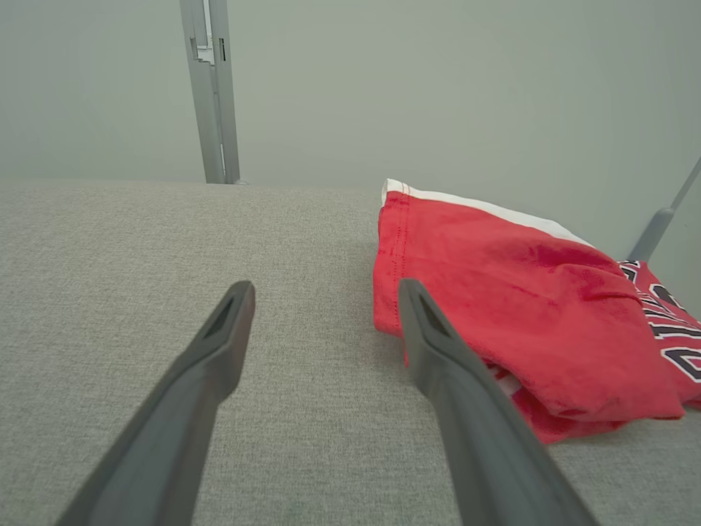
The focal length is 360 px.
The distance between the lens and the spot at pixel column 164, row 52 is 54 cm.
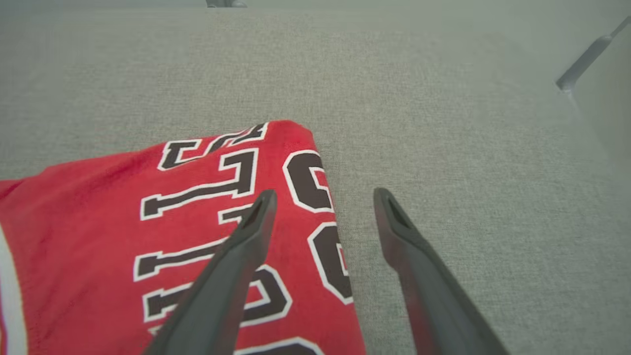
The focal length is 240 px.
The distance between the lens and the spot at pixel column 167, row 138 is 18 cm.
